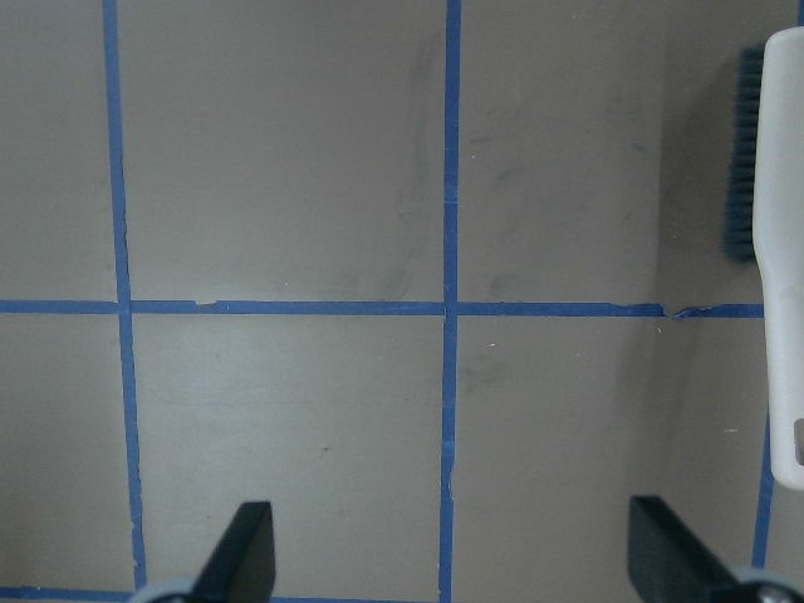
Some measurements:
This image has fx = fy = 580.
end effector lateral offset to the brush handle @ (780,137) ... 21.6 cm to the right
TCP to the brush handle @ (780,137) along tool axis ... 20.5 cm
up-down alignment to the brush handle @ (780,137), tool frame ... 14.0 cm up
